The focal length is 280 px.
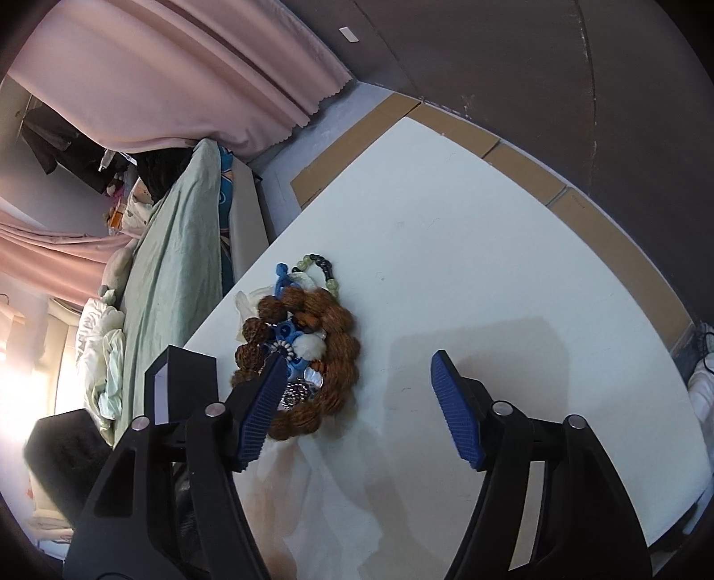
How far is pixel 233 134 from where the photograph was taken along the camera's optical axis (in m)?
1.262

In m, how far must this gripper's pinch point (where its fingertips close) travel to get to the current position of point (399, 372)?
0.034

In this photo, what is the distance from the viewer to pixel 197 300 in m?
0.489

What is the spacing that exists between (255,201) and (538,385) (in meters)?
1.241

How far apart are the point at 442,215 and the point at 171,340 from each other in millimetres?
478

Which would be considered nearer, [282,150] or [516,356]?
[516,356]

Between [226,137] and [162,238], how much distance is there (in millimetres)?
806

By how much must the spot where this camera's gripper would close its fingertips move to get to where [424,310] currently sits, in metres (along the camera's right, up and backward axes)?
(0.037, 0.023, -0.026)

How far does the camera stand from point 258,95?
1124 millimetres

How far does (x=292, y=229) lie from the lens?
0.265m

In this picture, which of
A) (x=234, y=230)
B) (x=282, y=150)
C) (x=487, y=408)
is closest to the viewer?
(x=487, y=408)

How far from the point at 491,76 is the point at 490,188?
583 millimetres

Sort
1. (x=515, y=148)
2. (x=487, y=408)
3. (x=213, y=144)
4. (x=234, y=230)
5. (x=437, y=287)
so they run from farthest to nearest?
(x=213, y=144), (x=234, y=230), (x=515, y=148), (x=437, y=287), (x=487, y=408)

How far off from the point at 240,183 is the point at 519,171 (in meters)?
1.112

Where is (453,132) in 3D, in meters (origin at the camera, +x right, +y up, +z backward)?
(0.319, 0.509, -0.770)

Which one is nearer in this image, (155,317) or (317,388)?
(317,388)

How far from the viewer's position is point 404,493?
0.392 ft

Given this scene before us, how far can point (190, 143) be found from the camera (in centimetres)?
110.3

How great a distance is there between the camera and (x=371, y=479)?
5.25 inches

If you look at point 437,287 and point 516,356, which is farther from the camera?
point 437,287

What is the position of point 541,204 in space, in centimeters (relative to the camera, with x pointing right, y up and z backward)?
(10.6, 4.7, -12.7)

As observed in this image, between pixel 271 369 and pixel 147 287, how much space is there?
0.854 m

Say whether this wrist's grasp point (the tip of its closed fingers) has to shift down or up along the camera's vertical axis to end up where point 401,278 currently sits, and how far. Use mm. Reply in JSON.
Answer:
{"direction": "up", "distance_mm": 41}

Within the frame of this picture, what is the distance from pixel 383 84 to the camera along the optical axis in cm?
108.7

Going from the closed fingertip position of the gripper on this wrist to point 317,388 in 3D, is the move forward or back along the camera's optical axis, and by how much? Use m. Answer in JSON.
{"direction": "forward", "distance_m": 0.029}

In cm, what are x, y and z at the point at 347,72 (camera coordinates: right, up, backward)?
(-5.5, 121.4, -121.4)

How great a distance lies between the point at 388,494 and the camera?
12.4 cm
